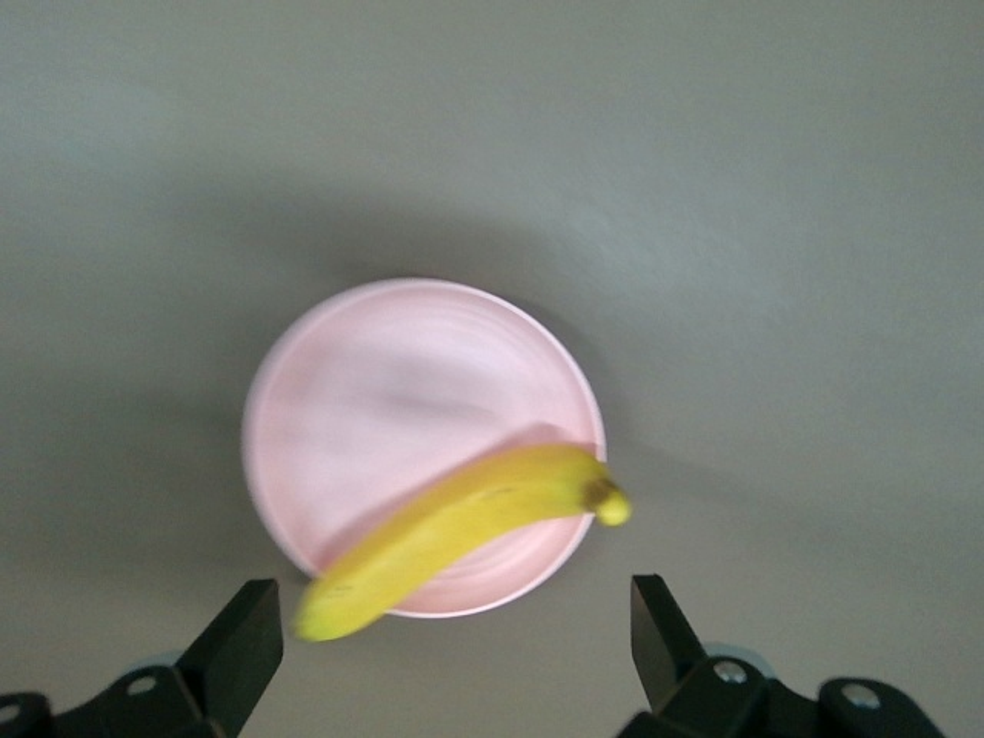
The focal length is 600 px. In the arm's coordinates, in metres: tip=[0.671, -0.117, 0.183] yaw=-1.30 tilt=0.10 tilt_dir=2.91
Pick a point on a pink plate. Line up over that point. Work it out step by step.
Pink plate: pixel (385, 398)
Where the gripper would land: (487, 417)
Gap right in the picture ≈ -0.057 m
Gap up in the picture ≈ 0.011 m
Picture right, in the arm's axes = (cos(yaw), sin(yaw)) = (cos(-1.30), sin(-1.30)) = (0.267, -0.964)
Picture up, in the arm's axes = (-sin(yaw), cos(yaw)) = (0.964, 0.267)
Move = gap right × picture right + gap up × picture up = -0.057 × (0.267, -0.964) + 0.011 × (0.964, 0.267) = (-0.005, 0.058) m
Target = tip + move = (0.671, -0.117) + (-0.005, 0.058) = (0.666, -0.059) m
Length of the move = √((-0.005)² + 0.058²) = 0.058 m
Lined up to begin with (within 0.02 m)? 0.058 ≥ 0.02, so no
